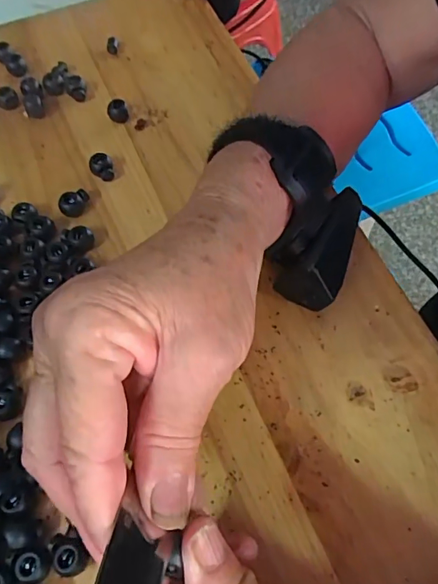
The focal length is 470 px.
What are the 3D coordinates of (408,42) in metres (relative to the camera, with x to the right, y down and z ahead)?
(0.106, -0.139, 0.269)

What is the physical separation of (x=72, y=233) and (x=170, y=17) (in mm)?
223

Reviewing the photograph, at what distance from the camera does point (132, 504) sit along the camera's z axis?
15.2 centimetres

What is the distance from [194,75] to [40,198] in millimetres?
156

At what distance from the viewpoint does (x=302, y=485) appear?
22.7 cm

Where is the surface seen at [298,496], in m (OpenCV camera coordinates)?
(0.039, 0.100, 0.224)

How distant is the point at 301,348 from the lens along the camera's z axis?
261 millimetres

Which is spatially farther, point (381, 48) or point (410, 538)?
point (381, 48)

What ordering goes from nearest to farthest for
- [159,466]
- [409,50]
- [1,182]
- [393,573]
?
1. [159,466]
2. [393,573]
3. [409,50]
4. [1,182]

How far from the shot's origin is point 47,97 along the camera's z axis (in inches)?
13.95

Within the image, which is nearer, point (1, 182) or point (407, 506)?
point (407, 506)

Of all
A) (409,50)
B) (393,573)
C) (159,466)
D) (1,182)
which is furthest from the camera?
(1,182)

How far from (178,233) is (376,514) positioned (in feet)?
0.543

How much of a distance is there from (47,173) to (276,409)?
0.221 m

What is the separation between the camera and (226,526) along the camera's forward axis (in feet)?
0.715

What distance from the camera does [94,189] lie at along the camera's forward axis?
1.025ft

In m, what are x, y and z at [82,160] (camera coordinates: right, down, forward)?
(-0.095, -0.091, 0.324)

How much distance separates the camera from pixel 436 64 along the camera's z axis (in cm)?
28.0

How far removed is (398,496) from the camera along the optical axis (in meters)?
0.224

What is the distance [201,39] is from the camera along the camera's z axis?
1.249 feet

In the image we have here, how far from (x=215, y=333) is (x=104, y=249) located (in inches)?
6.34

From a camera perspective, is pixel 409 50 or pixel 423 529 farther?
pixel 409 50

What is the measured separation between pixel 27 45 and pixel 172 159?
0.169m
